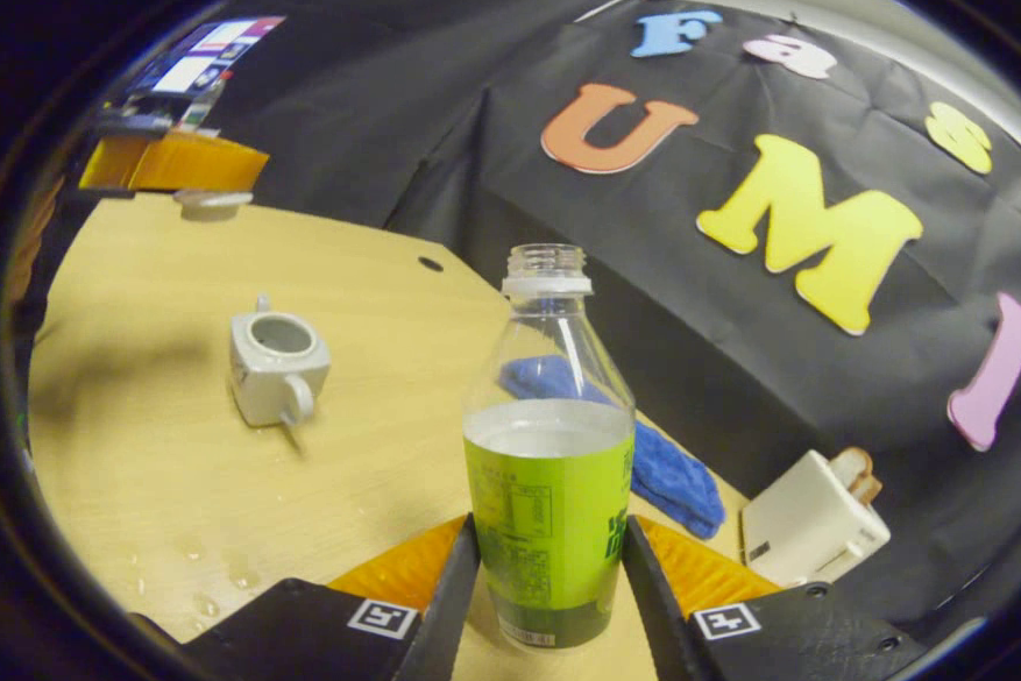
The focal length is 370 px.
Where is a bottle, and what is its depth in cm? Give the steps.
Pixel: (547, 405)
Edge pixels: (465, 445), (632, 445)
Apparent span = 632 - 465 = 167 px
Real span: about 5.1 cm
Distance = focal length * real span / apparent span = 370 * 5.1 / 167 = 11.3 cm
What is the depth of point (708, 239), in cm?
58.5
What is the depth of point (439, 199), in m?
0.91
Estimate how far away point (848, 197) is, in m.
0.46
